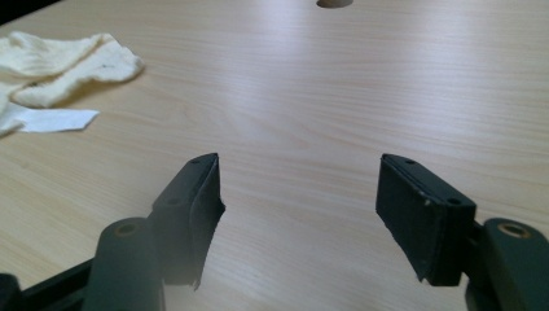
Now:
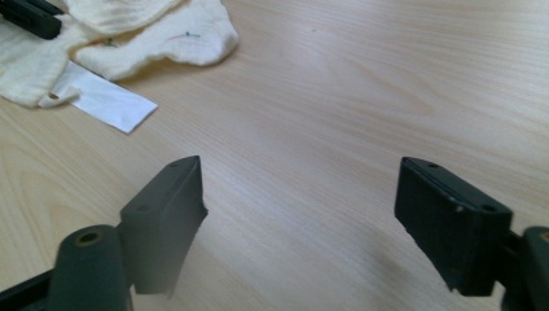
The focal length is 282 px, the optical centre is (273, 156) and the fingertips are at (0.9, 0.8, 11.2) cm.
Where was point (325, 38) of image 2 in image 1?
[220, 97]
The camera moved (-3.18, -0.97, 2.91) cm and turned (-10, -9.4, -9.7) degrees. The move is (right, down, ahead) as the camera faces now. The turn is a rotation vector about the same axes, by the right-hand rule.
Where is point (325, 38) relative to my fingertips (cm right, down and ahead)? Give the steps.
Match in image 1: (220, 97)
Lens distortion: small
With the camera's turn undone = (220, 97) rotated by (10, 9.4, 9.7) degrees = (281, 40)
Shift in x = 281 - 325 = -44 px
Pixels from centre = 281 - 273 = 8 px
Depth = (focal length * move right - pixels from centre * move ahead) / shift = (282 * (-3.18) - 8 * 2.91) / (-44) = (-896.76 - 23.28) / (-44) = -920.04 / (-44) = 20.9 cm
Right of the camera = (x - centre x) * depth / focal length = (325 - 273) * 20.9 / 282 = 3.9 cm
Down from the camera = (y - centre y) * depth / focal length = (38 - 156) * 20.9 / 282 = -8.7 cm
Offset = (right, down, depth) - fingertips = (3.9, -8.7, 20.9) - (0.9, 0.8, 11.2) = (3.0, -9.5, 9.7) cm
Between the fingers? no
